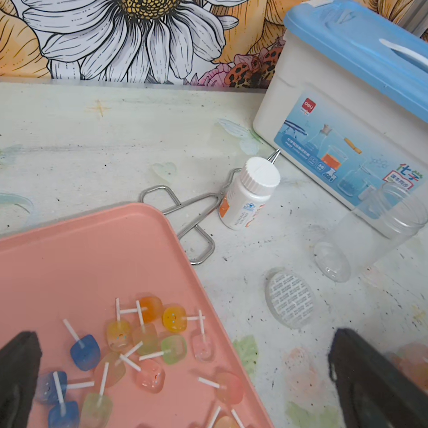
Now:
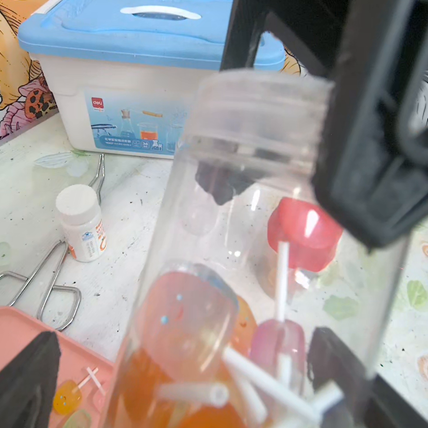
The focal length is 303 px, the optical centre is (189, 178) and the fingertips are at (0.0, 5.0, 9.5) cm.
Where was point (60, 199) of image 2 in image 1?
[249, 162]
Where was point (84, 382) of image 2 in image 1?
[192, 318]
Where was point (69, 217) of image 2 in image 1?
[251, 182]
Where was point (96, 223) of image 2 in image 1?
[262, 202]
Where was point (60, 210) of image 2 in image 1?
[248, 171]
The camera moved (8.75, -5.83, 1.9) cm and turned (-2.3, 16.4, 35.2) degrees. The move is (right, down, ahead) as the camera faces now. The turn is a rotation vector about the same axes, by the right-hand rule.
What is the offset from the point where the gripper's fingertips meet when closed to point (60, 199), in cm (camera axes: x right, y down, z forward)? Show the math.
In image 1: (249, 162)
Lens distortion: small
Without the rotation = (249, 162) rotated by (2.3, -16.4, -35.2) degrees = (143, 145)
Disparity in x = 143 - 60 = 83 px
Pixels from centre = 143 - 189 = -46 px
Depth = (focal length * move right - pixels from centre * move ahead) / disparity = (303 * 8.75 - (-46) * 1.9) / 83 = (2651.25 - (-87.4)) / 83 = 2738.65 / 83 = 33.0 cm
Right of the camera = (x - centre x) * depth / focal length = (60 - 189) * 33.0 / 303 = -14.0 cm
Down from the camera = (y - centre y) * depth / focal length = (199 - 178) * 33.0 / 303 = 2.3 cm
Offset = (right, down, depth) - fingertips = (-14.0, 2.3, 33.0) - (0.0, 5.0, 9.5) = (-14.0, -2.7, 23.5) cm
Is that point where the fingertips would close? no
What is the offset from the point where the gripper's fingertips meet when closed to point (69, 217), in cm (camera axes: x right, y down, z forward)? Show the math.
In image 1: (251, 182)
Lens distortion: small
Without the rotation = (251, 182) rotated by (2.3, -16.4, -35.2) degrees = (156, 160)
Disparity in x = 156 - 69 = 87 px
Pixels from centre = 156 - 189 = -33 px
Depth = (focal length * move right - pixels from centre * move ahead) / disparity = (303 * 8.75 - (-33) * 1.9) / 87 = (2651.25 - (-62.7)) / 87 = 2713.95 / 87 = 31.2 cm
Right of the camera: about -12.3 cm
Down from the camera: about 3.8 cm
Offset = (right, down, depth) - fingertips = (-12.3, 3.8, 31.2) - (0.0, 5.0, 9.5) = (-12.3, -1.2, 21.7) cm
Is that point where the fingertips would close? no
